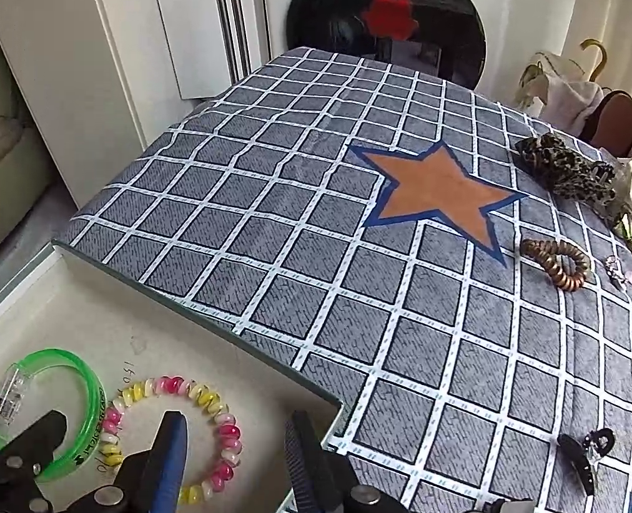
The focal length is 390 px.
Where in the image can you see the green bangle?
(92,394)

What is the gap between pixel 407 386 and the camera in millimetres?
190

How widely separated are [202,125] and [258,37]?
664 mm

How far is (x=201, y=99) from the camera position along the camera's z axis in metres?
1.051

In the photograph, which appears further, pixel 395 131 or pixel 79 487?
pixel 395 131

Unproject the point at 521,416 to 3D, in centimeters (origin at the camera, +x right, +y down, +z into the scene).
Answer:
(11.9, 8.0, 17.9)

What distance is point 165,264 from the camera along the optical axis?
0.242 metres

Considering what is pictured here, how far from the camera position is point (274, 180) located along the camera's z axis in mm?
301

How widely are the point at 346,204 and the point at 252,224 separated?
0.071 meters

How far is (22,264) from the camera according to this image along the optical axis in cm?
93.4

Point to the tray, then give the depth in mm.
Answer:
(195,326), 176 mm

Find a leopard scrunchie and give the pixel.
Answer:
(563, 166)

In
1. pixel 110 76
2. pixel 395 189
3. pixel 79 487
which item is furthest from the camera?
pixel 110 76

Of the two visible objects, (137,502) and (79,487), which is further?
(79,487)

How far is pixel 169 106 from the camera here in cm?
90.6

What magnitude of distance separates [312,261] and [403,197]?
98 mm

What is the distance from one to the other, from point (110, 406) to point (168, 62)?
97.5 centimetres

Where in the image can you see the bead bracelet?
[176, 383]

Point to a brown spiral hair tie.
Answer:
(557,263)

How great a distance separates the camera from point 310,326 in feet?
0.694

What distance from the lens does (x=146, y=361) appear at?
0.186 meters

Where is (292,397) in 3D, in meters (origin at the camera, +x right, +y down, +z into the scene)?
(-0.009, 0.063, 0.164)
